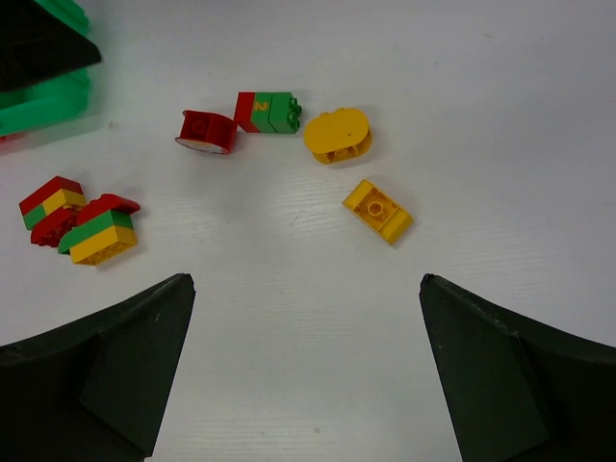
So is the spot at (497, 54) further from the camera than 15 centimeters, would you say? Answer yes or no.
Answer:
Yes.
Tell me how far into the scene the spot at (388, 349) sits, measured from the camera. (in cm)
Answer:
34.1 centimeters.
Tell me the distance between the camera and the spot at (259, 121). (in cm)
Answer:
38.4 centimeters.
